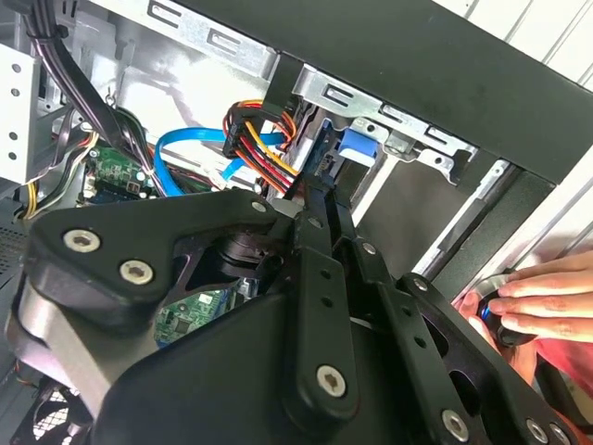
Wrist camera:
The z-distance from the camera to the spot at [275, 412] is 6 cm.
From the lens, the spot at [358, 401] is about 6 cm away.
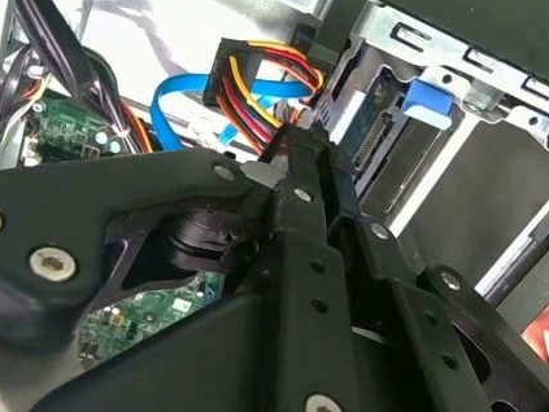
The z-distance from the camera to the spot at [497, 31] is 15 cm.
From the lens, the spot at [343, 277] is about 9 cm away.
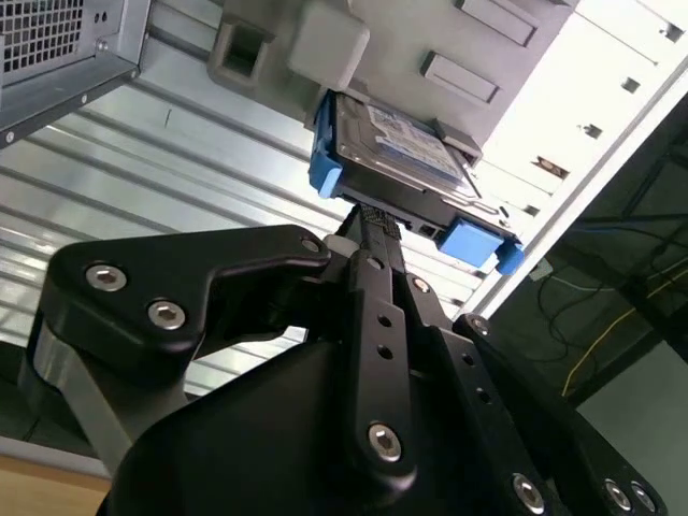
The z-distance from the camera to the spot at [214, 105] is 33 cm.
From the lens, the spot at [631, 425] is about 164 cm away.
